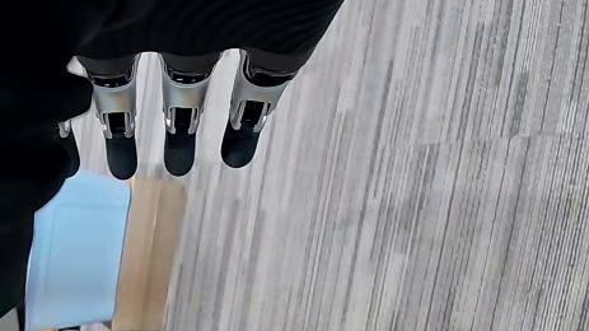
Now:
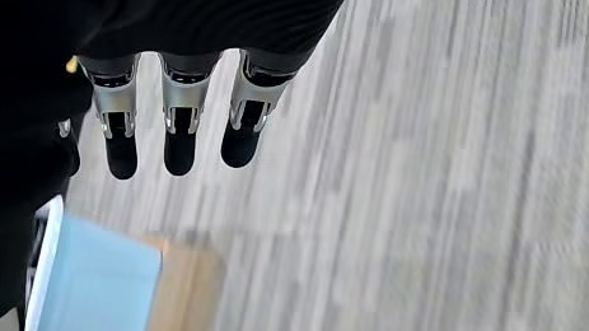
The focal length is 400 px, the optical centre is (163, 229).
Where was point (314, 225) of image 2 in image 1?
hidden
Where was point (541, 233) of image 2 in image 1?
[389, 141]
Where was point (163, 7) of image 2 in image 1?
on the gripper
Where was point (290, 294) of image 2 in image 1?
[232, 208]
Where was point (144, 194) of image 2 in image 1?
hidden
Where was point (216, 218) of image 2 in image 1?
hidden
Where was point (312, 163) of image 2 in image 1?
hidden
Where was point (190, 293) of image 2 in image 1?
[157, 217]
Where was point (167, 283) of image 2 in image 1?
[137, 210]
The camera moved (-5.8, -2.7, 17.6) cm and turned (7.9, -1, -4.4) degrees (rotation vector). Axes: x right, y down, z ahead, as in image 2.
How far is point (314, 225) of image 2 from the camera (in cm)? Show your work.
Match in image 1: hidden, so can't triangulate
Estimated depth ≈ 70.5 cm
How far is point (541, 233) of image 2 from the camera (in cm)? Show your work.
Match in image 1: (389, 141)
Lens distortion: small
With the camera's turn undone = (389, 141) rotated by (-7.9, 1, 4.4) degrees = (398, 214)
Disparity in x = 398 - 541 = -143 px
Pixels from centre = 398 - 163 = 235 px
Depth = (focal length * move right - pixels from centre * move ahead) / disparity = (400 * (-5.8) - 235 * 17.6) / (-143) = (-2320 - 4136) / (-143) = -6456 / (-143) = 45.1 cm
